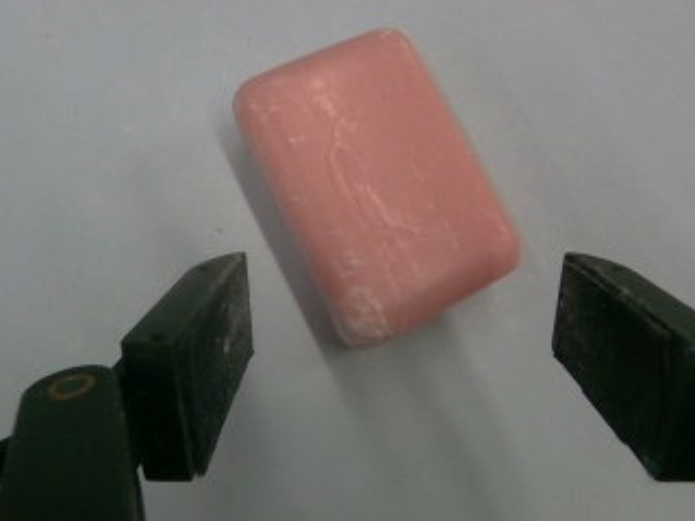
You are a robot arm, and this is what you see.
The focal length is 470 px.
Question: real length of the soap?
Answer: 73 millimeters

Question: Give me the range from the camera to the soap.
Answer: 116 millimeters

Question: I'm about to grab the soap. How wide is it?
Answer: 50 millimeters

